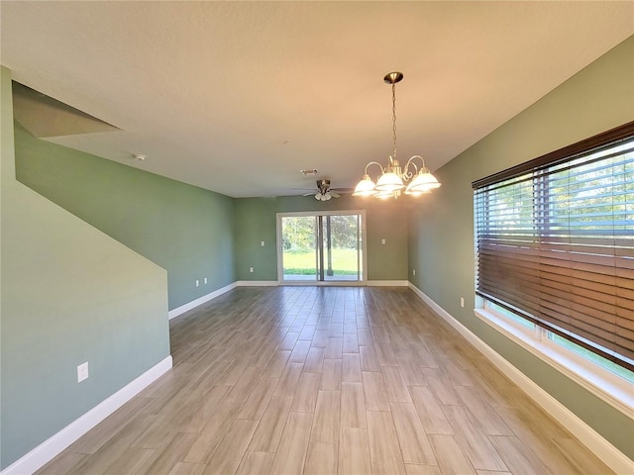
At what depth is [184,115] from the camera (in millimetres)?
2176

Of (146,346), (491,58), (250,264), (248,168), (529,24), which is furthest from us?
(250,264)

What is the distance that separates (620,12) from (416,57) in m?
0.90

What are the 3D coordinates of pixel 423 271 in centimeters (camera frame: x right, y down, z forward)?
(213, 68, 521)

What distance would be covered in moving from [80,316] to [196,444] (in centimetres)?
125

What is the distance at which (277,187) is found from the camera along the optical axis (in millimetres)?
5621

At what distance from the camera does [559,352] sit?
2.02 metres

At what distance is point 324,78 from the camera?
170cm

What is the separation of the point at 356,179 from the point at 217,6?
13.0 feet

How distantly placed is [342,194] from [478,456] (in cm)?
552

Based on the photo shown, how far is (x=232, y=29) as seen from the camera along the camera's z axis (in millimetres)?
1284

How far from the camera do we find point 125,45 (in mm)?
1380

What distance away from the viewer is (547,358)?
6.58 feet

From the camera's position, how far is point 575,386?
1.78 m

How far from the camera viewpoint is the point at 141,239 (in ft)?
12.8

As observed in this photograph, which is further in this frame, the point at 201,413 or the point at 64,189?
the point at 64,189

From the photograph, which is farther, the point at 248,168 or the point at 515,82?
the point at 248,168

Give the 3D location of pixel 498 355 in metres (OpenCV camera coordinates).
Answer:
(1.85, 1.20, 2.65)

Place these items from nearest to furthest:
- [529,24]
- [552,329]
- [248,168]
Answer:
1. [529,24]
2. [552,329]
3. [248,168]

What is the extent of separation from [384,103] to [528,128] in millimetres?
1255

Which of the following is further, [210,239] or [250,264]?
[250,264]

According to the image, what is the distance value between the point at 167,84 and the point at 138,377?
249cm

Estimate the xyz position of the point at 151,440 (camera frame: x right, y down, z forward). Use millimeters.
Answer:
(-1158, 1421, 1815)
